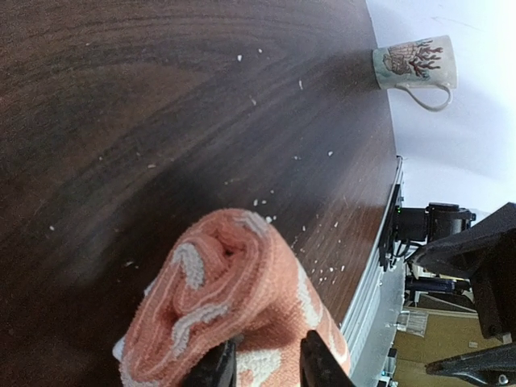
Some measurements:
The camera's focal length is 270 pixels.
> Give the sideways, vertical and forward/back distances from the fingertips to the cloth at pixel (231, 280). [cm]
1.1 cm to the left, 3.3 cm up and 0.2 cm back.
